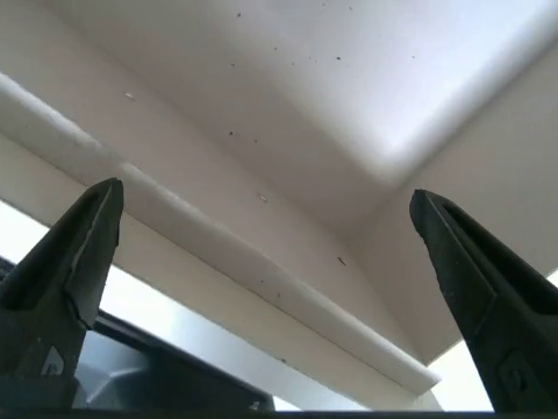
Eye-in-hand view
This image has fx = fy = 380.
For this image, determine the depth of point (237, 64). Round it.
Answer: 26 cm from the camera.
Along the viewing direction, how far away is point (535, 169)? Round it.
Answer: 24 cm from the camera.
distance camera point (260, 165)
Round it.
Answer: Depth: 29 cm.
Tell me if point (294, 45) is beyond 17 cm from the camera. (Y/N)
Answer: Y
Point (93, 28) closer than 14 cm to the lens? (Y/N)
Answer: N
